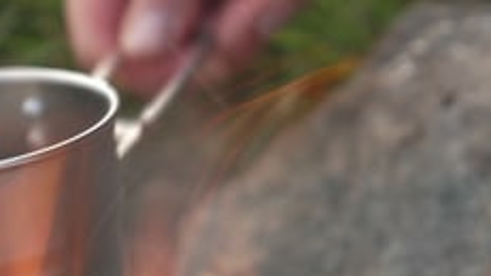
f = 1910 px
Q: How far away does the cup handle near (x=160, y=98) sit from the point where this was shot, in m? Answer in a sentence.
A: The depth is 0.631 metres.
Q: What's the extra depth of the point at (x=294, y=196) beyond the point at (x=20, y=139), in m? Tell me briefly.
A: Approximately 0.147 metres.
Q: Say the depth of the point at (x=373, y=160). In m, please. Tell me briefly.
A: 0.701 metres from the camera.
Q: I need to know: is the point at (x=360, y=139) over 1 metre from the camera? (Y/N)
A: N.
Q: How far is the point at (x=373, y=160) to the cup handle near (x=160, y=98), in m? Answer in a sentence.
A: It comes to 0.106 metres.
Q: Give me the direct distance from the point at (x=20, y=139) to the point at (x=294, y=196). In m, please. Answer in a sentence.
A: They're about 0.175 metres apart.
